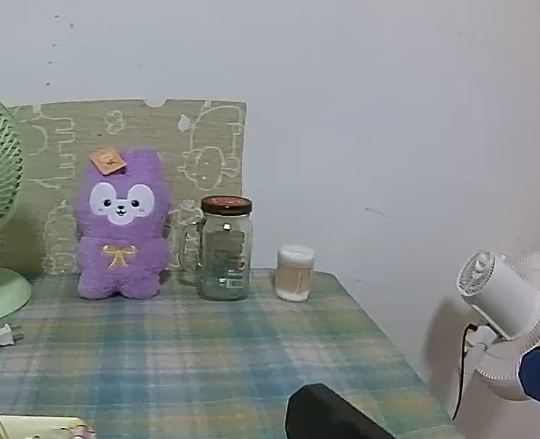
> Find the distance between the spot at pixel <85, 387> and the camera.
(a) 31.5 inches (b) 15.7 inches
b
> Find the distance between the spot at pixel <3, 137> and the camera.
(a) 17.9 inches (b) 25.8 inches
a
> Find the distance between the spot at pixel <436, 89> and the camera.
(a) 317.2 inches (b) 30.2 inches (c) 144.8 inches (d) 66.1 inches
b
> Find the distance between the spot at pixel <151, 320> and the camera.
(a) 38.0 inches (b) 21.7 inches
b
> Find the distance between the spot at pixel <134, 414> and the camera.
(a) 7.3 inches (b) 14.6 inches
b
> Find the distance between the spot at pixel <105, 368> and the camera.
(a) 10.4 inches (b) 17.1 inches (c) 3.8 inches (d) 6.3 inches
b
